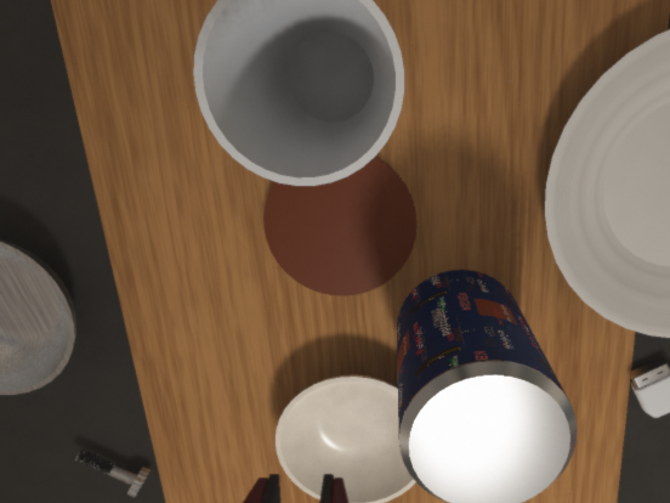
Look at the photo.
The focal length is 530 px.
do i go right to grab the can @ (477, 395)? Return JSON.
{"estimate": true}
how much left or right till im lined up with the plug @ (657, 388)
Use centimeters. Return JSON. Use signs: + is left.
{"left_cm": -18.3}
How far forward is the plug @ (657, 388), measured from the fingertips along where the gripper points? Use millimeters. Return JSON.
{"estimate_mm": 190}
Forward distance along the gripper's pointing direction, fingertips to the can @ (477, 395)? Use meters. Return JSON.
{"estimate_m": 0.092}
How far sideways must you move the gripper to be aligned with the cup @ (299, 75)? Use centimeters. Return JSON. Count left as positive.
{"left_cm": 2.6}
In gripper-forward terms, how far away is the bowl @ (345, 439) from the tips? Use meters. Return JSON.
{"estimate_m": 0.202}
